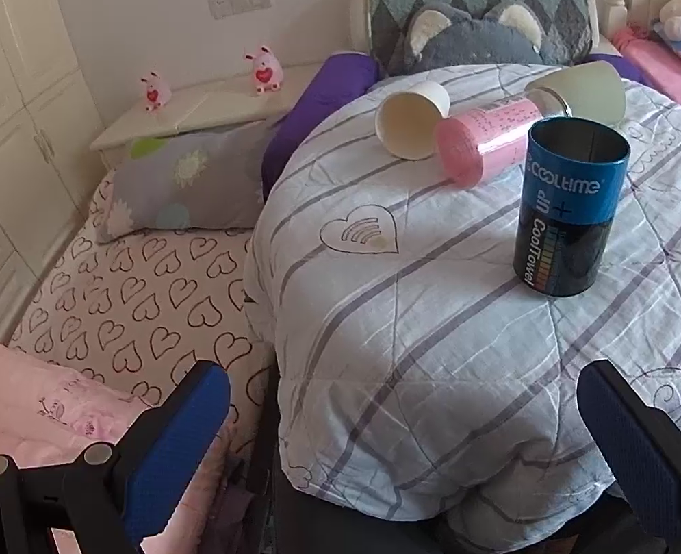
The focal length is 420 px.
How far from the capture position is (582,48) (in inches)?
36.36

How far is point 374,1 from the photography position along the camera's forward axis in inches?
41.09

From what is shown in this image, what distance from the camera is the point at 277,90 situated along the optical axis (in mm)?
1285

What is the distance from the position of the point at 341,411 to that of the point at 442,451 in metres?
0.080

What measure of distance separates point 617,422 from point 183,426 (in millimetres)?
102

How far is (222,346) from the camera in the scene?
2.808ft

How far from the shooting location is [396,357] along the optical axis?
0.890ft

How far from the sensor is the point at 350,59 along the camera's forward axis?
1.071m

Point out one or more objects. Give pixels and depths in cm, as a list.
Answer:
- heart-print bed (137, 285): 104.7 cm
- cream cup (410, 119): 39.5 cm
- nightstand (205, 107): 133.4 cm
- grey-green cup (588, 92): 35.8 cm
- round cloth-covered table (445, 340): 26.5 cm
- grey plush (472, 39): 91.6 cm

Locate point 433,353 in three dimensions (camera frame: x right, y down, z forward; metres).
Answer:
(0.059, 0.049, 0.263)

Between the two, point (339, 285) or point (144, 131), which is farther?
point (144, 131)

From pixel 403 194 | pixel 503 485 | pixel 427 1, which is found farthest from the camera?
pixel 427 1

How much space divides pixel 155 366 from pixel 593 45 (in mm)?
1413

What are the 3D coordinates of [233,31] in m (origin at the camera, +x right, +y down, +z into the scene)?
(-0.431, -0.899, 1.354)

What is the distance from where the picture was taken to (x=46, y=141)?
1.455 m

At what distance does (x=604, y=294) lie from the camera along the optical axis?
256 millimetres

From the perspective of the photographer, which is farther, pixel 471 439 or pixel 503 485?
pixel 503 485

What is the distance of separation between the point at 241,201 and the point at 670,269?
988 millimetres
